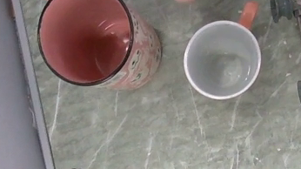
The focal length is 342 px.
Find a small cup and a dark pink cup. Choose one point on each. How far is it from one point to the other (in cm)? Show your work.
Small cup: at (223, 61), depth ≈ 37.8 cm
Dark pink cup: at (97, 38), depth ≈ 38.8 cm
Offset in the image plane ≈ 14.5 cm
Depth offset = 38.8 − 37.8 = 1.0 cm
Distance = √(offset in the image plane² + depth offset²) = √(14.5² + 1.0²) = 14.5 cm
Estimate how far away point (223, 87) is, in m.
0.378
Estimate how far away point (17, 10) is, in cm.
42.9
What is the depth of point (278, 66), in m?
0.380
